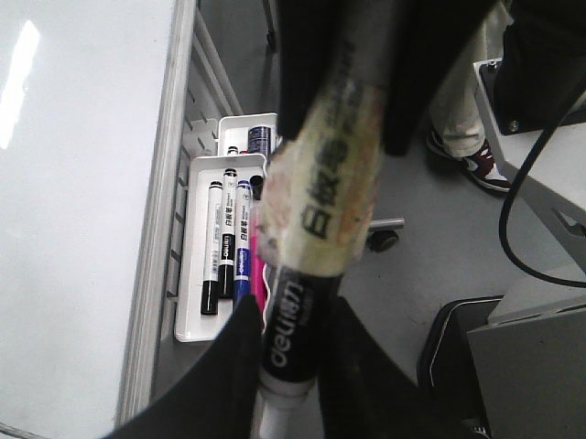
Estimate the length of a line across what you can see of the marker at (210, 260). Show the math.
True size ≈ 14.1 cm
Edge pixels: (208, 314), (214, 181)
Size in pixels = √((214 - 208)² + (314 - 181)²) = 133 px
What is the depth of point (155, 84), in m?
0.345
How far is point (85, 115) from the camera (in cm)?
29.7
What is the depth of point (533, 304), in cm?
73.3
